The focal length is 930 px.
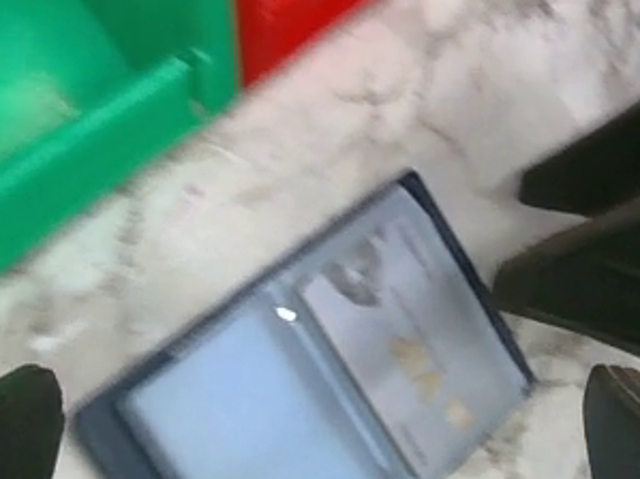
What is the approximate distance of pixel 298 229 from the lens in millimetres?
336

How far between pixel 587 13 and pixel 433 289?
0.543 feet

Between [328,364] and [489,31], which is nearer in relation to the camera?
[328,364]

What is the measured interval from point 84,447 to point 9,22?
0.440 ft

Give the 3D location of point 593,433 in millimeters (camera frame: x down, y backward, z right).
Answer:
(30, -141, 43)

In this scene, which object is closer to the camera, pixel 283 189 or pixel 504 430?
pixel 283 189

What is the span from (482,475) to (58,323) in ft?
0.567

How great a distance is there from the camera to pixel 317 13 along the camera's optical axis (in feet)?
1.017

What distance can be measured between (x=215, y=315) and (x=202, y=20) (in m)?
0.099

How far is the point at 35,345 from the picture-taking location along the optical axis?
0.287 meters

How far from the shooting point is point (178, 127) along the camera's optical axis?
28.4cm

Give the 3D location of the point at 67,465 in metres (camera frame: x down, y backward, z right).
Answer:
(0.069, -0.285, -0.077)

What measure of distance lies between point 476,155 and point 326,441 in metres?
0.137

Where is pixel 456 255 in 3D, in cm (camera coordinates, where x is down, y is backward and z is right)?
(0.6, -36.1, 5.4)

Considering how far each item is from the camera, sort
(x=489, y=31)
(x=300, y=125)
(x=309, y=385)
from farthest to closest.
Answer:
(x=489, y=31) > (x=300, y=125) > (x=309, y=385)

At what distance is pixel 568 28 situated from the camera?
1.367 feet

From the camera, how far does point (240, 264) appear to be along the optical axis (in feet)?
1.060

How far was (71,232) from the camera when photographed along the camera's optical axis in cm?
29.7

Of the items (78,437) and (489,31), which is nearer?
(78,437)

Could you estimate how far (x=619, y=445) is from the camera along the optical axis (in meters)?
0.128

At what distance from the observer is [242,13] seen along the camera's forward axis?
0.906 feet

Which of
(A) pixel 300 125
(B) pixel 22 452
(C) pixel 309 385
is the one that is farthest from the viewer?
(A) pixel 300 125

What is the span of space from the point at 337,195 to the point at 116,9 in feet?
0.337
